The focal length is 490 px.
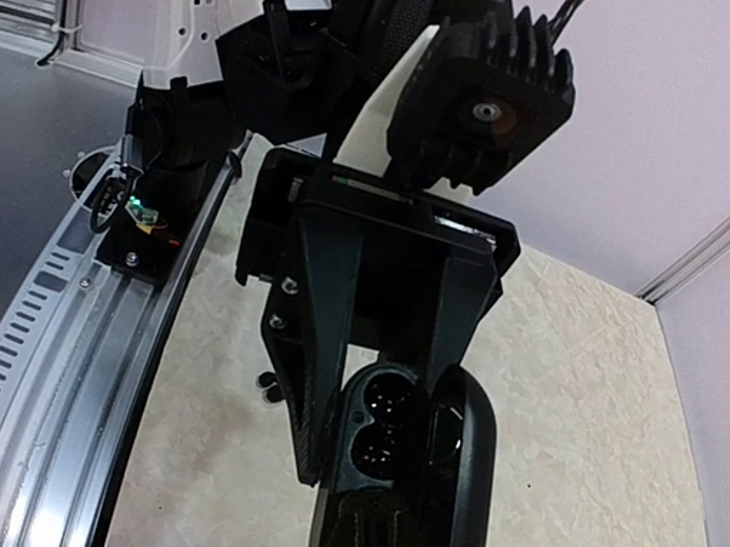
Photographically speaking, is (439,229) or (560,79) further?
(439,229)

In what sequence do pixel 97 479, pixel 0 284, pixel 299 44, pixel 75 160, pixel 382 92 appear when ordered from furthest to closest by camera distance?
pixel 75 160
pixel 0 284
pixel 97 479
pixel 299 44
pixel 382 92

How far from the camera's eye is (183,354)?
37.4 centimetres

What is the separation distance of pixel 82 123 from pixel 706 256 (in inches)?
36.47

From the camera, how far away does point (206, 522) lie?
0.304m

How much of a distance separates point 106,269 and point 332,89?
0.874ft

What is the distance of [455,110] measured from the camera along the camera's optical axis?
0.375 feet

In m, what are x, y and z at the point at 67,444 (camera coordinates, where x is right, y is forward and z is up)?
(-0.214, 0.290, -0.122)

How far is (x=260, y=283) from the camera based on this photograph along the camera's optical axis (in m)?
0.447

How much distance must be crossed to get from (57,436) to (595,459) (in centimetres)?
53.2

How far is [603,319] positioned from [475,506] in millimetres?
639

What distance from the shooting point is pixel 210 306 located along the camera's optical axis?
41.1 centimetres

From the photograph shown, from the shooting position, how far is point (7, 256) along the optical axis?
346mm

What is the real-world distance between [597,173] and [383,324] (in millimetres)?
568

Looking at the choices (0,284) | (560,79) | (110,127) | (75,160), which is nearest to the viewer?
(560,79)

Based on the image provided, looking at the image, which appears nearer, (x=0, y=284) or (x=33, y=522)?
(x=33, y=522)

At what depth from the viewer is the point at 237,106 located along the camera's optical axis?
265mm

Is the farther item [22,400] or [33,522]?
[22,400]

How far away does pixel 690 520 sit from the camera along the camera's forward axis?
490 mm

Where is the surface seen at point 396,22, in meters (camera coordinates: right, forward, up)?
(0.013, 0.183, 0.104)

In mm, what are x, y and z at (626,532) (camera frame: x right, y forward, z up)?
(295, 442, -291)

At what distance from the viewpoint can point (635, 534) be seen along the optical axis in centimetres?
44.4

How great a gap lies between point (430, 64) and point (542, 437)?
1.518ft
